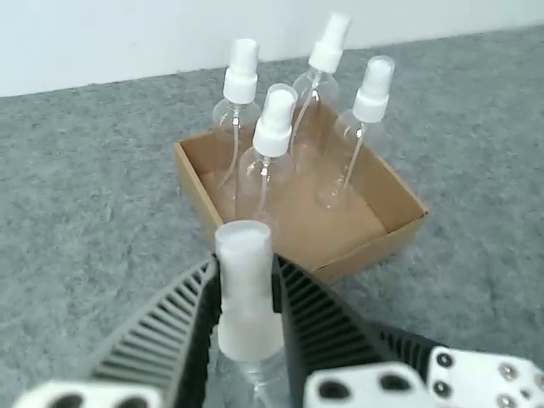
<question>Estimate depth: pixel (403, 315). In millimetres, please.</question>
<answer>approximately 299 mm</answer>
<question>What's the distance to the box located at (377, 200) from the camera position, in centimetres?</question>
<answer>approximately 34.1 cm</answer>
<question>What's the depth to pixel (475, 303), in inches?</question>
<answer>approximately 12.3 in</answer>
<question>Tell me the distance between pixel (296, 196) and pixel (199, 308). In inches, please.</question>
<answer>approximately 10.4 in</answer>
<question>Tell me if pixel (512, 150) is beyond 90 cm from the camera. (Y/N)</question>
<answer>N</answer>
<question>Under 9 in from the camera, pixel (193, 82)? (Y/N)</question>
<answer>N</answer>
